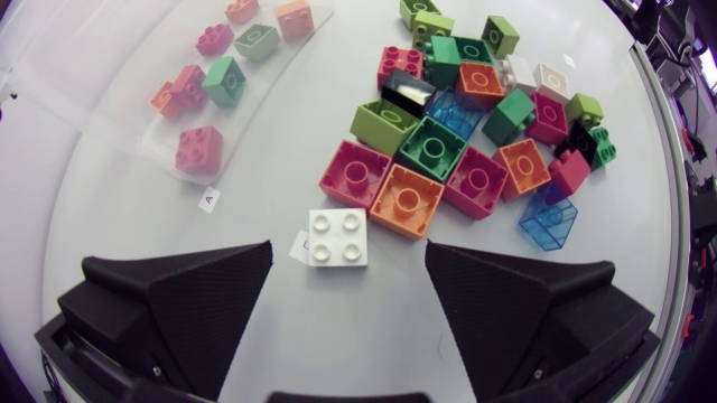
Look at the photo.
The width across the white brick @ (340, 237) works out to 32 mm.
The depth of the white brick @ (340, 237) is 133 mm.
